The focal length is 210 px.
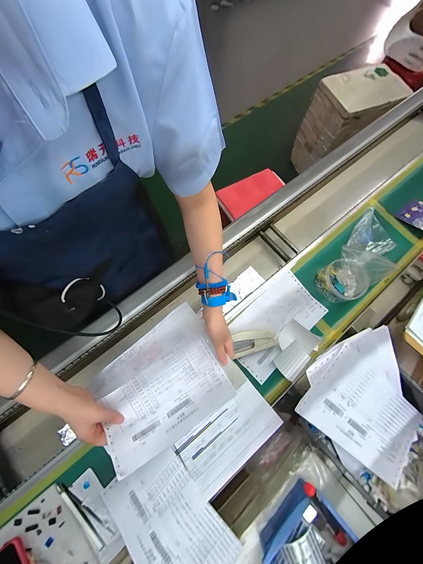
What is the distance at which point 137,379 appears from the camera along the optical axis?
0.42 metres

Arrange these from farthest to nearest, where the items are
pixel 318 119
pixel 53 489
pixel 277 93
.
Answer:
pixel 277 93
pixel 318 119
pixel 53 489

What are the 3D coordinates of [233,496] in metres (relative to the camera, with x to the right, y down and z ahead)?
(0.046, 0.447, 0.446)

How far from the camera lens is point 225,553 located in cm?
33.9

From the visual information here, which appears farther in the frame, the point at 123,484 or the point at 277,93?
the point at 277,93

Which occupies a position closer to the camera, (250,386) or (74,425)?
(74,425)

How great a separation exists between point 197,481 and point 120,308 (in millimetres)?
364

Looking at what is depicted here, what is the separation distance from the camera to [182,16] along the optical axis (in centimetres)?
16.5

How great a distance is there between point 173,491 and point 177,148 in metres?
0.55

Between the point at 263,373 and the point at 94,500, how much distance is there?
1.278ft

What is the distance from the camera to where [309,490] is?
31.6 cm

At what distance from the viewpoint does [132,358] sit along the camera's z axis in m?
0.46

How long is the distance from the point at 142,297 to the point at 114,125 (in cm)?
35.9

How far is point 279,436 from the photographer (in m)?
0.45

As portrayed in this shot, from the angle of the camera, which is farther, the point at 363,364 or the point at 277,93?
the point at 277,93

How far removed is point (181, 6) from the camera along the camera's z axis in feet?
0.53

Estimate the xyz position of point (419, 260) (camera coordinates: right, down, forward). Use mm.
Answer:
(590, -60, 607)

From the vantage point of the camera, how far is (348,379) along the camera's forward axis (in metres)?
0.36

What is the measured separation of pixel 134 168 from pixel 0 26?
14.4 cm

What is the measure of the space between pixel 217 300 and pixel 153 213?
0.763 ft

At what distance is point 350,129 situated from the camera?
1.24 m

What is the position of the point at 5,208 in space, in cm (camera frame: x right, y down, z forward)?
(-17.3, -6.2, 17.9)

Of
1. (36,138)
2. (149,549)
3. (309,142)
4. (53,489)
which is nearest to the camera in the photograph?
(36,138)
